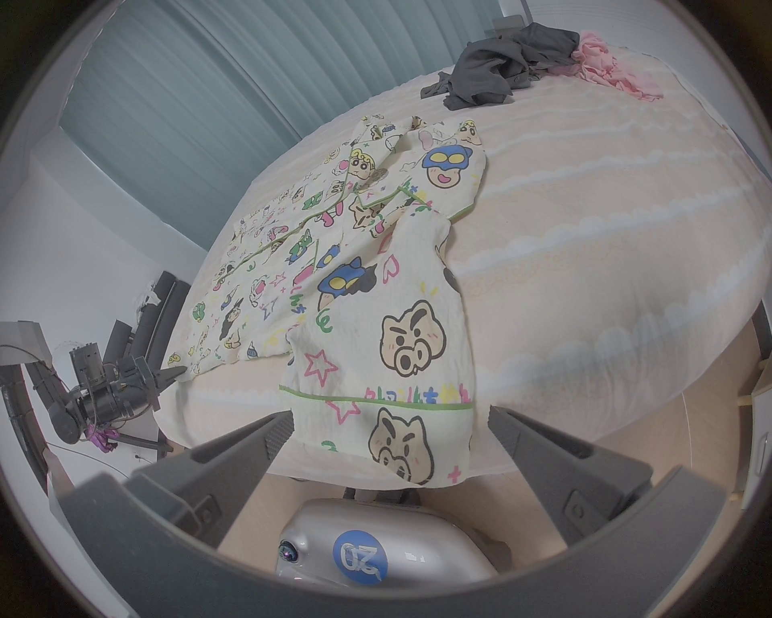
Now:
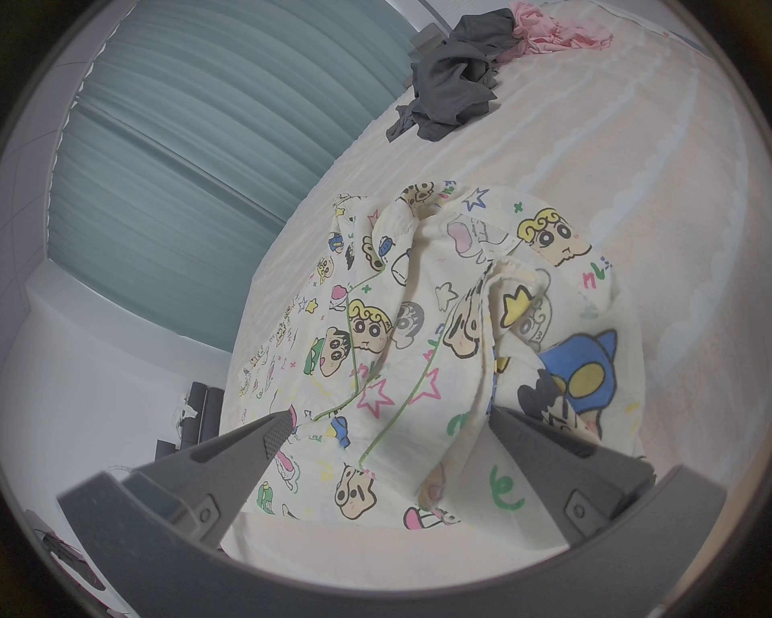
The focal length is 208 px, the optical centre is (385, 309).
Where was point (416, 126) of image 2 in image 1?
[447, 94]
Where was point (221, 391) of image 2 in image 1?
[188, 286]
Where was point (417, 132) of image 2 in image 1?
[444, 99]
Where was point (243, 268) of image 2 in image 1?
[245, 170]
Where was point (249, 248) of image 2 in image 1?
[258, 153]
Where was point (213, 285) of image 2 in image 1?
[211, 179]
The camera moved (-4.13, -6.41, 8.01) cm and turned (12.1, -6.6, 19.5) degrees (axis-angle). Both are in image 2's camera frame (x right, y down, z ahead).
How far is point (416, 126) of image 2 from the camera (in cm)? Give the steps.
In image 1: (447, 94)
Lens distortion: too large to triangulate
Depth ≈ 37.6 cm
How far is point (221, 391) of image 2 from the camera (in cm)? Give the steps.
In image 1: (188, 286)
Lens distortion: too large to triangulate
Depth ≈ 172.0 cm
